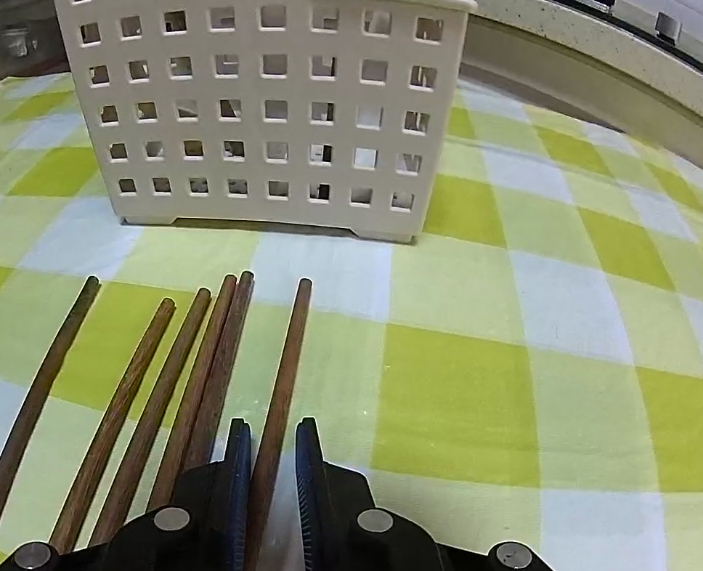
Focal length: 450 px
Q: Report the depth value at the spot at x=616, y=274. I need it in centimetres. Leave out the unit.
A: 20.5
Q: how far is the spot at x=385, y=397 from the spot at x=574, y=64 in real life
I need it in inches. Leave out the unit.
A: 16.8
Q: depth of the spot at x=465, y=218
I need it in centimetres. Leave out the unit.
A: 21.8
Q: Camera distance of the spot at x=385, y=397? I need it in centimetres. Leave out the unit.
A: 14.2
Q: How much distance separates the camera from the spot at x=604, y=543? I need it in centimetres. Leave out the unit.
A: 11.1
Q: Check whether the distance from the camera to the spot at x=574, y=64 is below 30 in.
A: Yes.
